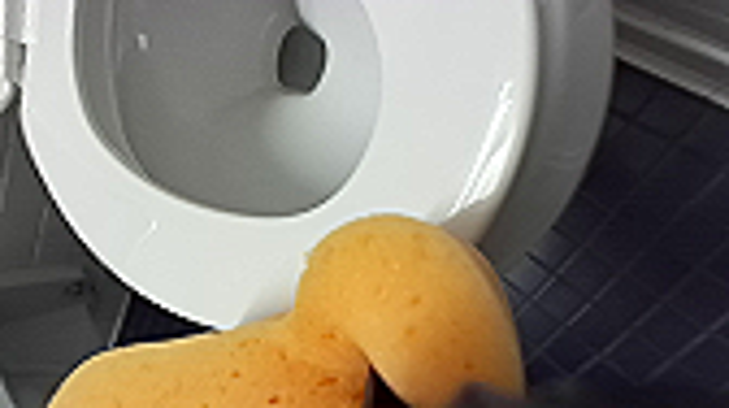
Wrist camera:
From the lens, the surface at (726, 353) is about 43.4 cm away.
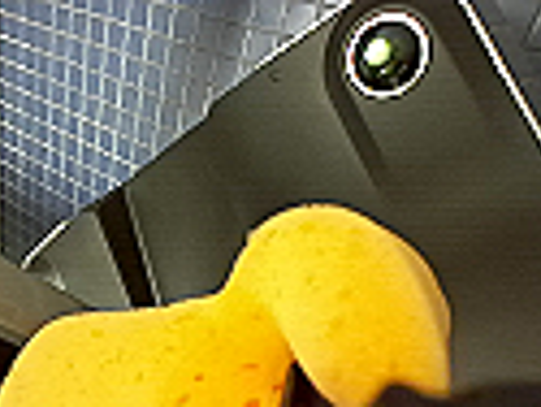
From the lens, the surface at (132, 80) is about 73.7 cm away.
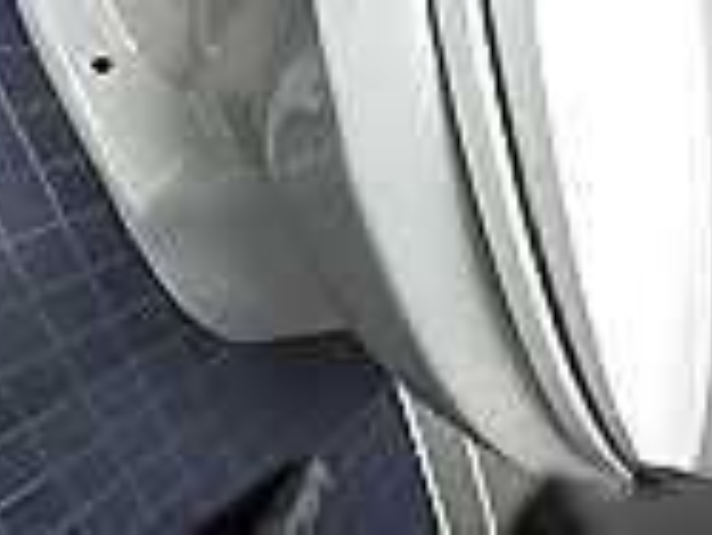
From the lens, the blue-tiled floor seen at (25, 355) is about 47.8 cm away.
